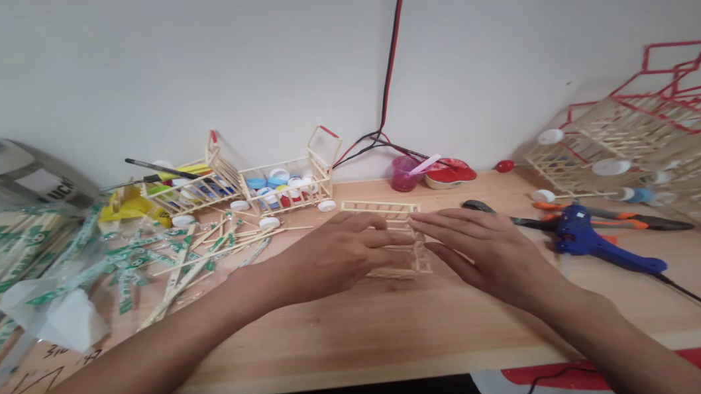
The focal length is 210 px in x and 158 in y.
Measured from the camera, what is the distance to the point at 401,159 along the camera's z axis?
0.418m

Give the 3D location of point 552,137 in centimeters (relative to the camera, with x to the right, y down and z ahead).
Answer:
(32.8, -12.6, 38.9)

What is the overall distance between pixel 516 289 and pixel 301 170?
1.190 feet

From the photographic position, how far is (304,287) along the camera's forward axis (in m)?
0.152

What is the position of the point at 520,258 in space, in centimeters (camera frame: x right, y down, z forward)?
(14.4, 6.9, 18.7)

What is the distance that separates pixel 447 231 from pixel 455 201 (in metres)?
0.219

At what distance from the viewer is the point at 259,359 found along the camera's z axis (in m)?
0.192

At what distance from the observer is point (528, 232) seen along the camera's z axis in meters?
0.354

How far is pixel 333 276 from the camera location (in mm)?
156

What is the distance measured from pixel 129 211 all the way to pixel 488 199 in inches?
24.70

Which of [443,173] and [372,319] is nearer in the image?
[372,319]

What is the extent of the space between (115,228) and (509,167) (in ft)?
2.415

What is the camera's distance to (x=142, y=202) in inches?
12.94

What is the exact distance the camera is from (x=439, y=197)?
1.391 feet

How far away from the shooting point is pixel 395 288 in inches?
10.45

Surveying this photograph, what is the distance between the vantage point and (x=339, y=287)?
0.168 m

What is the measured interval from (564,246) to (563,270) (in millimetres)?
44

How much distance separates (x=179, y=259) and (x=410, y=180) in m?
0.422

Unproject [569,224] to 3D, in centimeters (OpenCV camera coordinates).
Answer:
(31.2, 5.4, 32.8)
